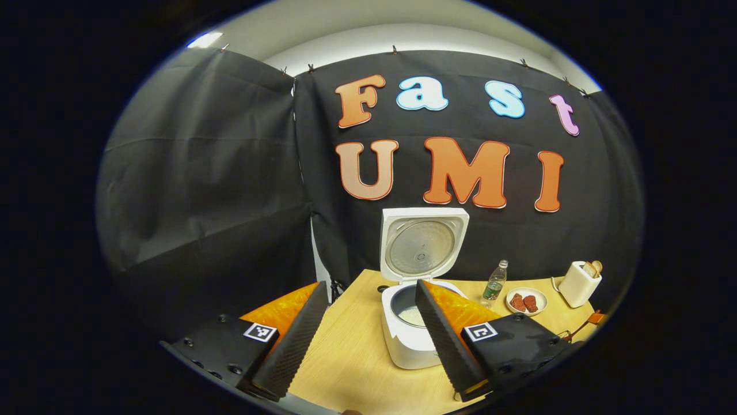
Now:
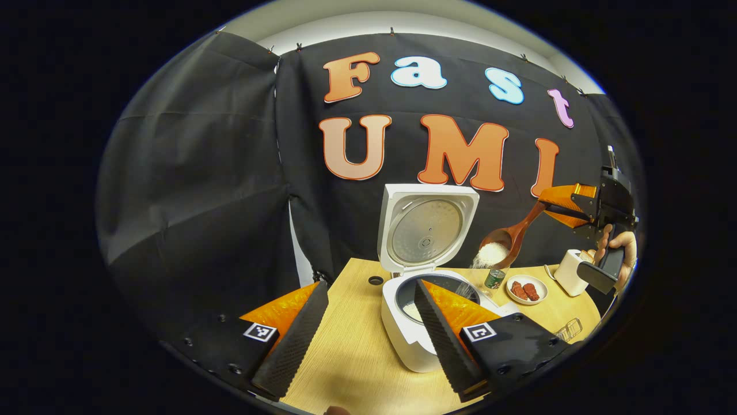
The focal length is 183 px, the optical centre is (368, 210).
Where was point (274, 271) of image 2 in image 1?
[296, 279]
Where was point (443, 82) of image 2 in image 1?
[445, 102]
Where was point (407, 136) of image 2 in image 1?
[413, 159]
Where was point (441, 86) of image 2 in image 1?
[443, 107]
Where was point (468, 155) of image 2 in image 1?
[470, 174]
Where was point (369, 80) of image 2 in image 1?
[377, 105]
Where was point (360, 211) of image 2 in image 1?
[373, 227]
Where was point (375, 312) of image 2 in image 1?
[377, 316]
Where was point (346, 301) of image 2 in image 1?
[353, 306]
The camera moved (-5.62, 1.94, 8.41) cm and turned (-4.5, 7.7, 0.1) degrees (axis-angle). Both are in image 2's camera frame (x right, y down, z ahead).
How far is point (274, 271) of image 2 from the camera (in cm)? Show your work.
In image 1: (296, 279)
Lens distortion: too large to triangulate
Estimated depth ≈ 78.4 cm
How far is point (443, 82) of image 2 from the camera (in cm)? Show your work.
In image 1: (445, 102)
Lens distortion: too large to triangulate
Estimated depth ≈ 51.7 cm
